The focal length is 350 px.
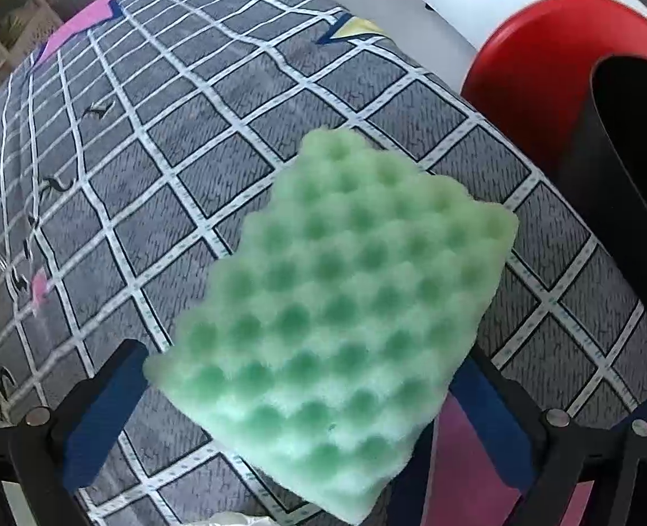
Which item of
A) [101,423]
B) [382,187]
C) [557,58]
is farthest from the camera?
[557,58]

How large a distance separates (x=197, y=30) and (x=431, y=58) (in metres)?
0.90

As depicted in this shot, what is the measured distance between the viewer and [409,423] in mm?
80

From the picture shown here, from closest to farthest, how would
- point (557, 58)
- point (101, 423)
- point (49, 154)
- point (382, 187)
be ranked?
1. point (101, 423)
2. point (382, 187)
3. point (49, 154)
4. point (557, 58)

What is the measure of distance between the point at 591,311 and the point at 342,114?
14.4 centimetres

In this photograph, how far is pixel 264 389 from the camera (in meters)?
0.09

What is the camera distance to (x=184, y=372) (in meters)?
0.09

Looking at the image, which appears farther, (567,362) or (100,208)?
(100,208)

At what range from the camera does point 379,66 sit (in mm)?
165

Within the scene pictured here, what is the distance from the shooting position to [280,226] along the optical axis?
0.330 ft

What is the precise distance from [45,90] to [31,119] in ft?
0.12

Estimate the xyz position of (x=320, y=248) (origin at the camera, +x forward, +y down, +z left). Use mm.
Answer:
(97, -4, 1)

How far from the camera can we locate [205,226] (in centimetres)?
14.8

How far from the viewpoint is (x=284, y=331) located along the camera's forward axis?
0.298 feet

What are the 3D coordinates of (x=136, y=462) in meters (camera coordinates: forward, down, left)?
(0.117, 0.086, 0.076)

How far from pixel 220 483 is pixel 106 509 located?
0.07 meters

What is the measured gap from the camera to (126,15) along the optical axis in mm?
247

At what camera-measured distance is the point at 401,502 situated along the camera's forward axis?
0.10 meters

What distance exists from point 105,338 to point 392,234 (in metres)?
0.13

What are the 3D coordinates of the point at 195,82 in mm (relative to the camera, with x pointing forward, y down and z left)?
(182, -108, 76)

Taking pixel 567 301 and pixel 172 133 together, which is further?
pixel 172 133

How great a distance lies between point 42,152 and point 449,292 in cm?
27.7

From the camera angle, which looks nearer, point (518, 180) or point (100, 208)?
point (518, 180)
